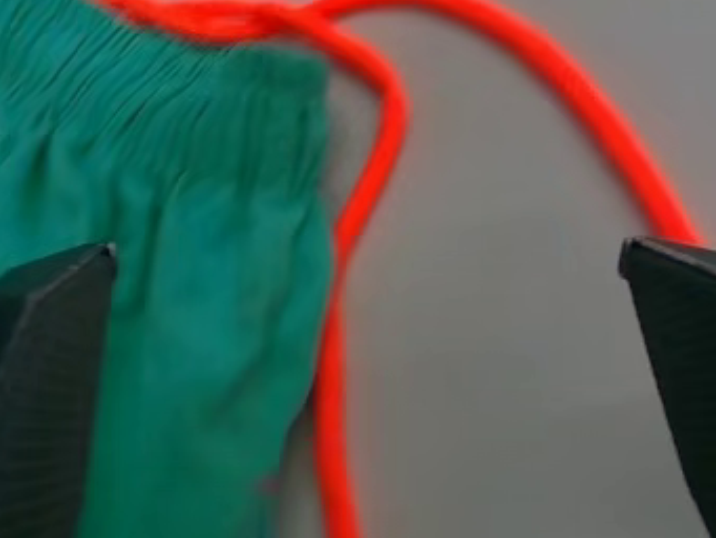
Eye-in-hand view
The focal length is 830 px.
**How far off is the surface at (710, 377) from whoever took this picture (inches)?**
Maybe 3.3 inches.

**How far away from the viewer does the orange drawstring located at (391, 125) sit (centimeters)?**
I'd estimate 15.9 centimeters.

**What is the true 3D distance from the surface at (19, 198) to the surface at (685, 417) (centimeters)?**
Straight line: 11.0 centimeters.

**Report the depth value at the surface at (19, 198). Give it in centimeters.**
Roughly 14.0 centimeters from the viewpoint.

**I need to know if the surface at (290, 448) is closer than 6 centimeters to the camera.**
no

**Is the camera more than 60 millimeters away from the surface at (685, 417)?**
yes

